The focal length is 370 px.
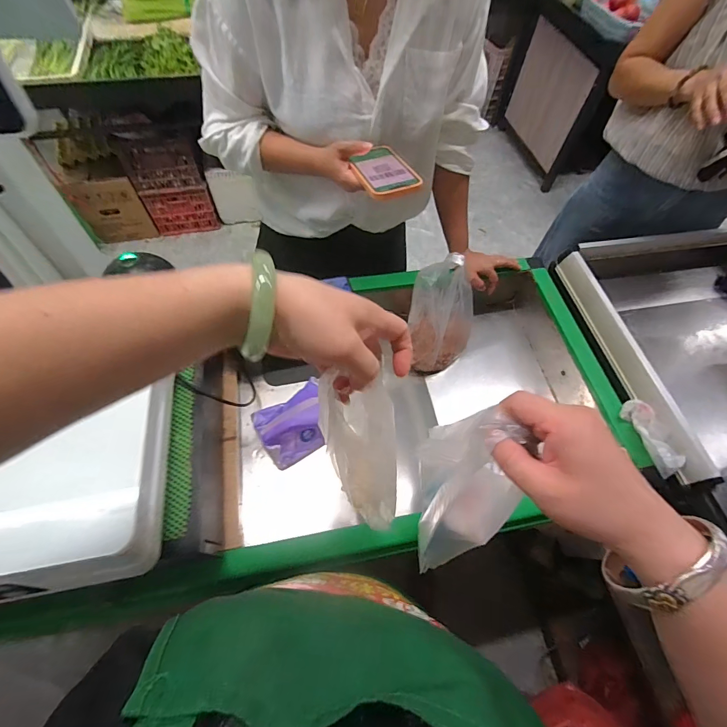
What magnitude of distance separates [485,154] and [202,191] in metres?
1.666

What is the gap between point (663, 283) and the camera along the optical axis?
97.0 centimetres

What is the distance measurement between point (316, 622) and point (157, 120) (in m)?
1.996

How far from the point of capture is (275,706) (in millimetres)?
190

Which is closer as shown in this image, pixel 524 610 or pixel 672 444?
pixel 672 444

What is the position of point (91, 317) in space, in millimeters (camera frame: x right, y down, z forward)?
(-141, -24, 195)

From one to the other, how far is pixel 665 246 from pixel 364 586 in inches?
41.73

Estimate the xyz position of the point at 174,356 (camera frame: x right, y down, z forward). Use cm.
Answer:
(-11.6, -0.4, 22.9)

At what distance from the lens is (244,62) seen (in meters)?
0.555

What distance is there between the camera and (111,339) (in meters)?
0.203

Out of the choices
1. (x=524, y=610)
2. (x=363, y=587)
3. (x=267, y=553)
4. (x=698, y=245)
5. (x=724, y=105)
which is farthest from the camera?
(x=524, y=610)

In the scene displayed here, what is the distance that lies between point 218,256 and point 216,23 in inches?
68.99

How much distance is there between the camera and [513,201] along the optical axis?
232.4 cm

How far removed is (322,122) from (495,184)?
199.8 cm

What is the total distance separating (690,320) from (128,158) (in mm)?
2148

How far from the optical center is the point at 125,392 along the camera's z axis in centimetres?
22.6

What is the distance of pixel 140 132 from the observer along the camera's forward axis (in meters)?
1.605

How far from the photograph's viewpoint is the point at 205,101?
0.637 metres

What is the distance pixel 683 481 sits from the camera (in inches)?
24.53

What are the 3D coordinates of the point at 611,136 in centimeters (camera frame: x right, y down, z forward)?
(60.2, -55.2, 90.9)

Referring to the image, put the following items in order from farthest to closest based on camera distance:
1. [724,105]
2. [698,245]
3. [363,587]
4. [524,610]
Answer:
1. [524,610]
2. [698,245]
3. [724,105]
4. [363,587]

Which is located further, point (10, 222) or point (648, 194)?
point (648, 194)
